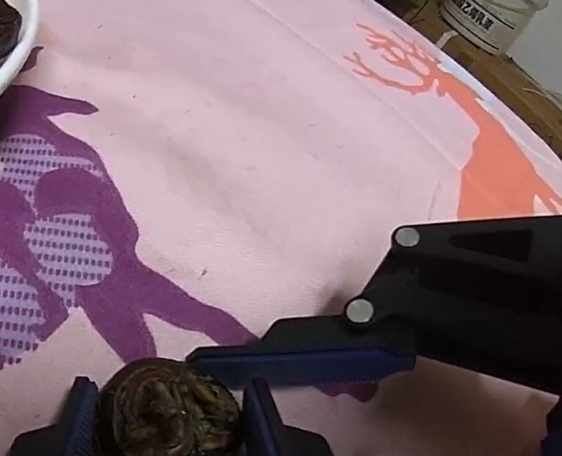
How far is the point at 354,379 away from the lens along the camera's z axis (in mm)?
123

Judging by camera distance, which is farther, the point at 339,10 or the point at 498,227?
the point at 339,10

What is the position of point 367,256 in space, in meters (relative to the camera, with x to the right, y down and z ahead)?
(0.035, 0.011, 0.191)

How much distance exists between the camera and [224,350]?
125 millimetres

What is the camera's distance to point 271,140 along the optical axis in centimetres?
21.0

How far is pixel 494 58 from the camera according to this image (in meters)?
1.173

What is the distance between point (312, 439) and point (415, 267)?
60mm

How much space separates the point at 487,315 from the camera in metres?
0.114

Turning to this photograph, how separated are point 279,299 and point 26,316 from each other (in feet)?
0.265

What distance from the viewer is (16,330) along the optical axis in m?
0.115

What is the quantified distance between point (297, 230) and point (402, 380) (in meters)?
0.067

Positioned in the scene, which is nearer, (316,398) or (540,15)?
(316,398)

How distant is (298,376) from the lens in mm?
123

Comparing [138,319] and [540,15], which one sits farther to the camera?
[540,15]

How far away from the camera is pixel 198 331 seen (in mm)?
141

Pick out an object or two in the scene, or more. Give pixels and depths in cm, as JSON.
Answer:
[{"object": "pink cotton cloth", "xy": [215, 86], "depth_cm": 22.0}, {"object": "white bucket", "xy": [491, 3], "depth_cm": 108.3}, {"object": "small round dried fruit", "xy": [167, 425], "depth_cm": 10.2}]

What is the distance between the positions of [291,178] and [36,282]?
111mm

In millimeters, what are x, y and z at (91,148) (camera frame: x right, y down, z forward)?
(-67, -30, 164)
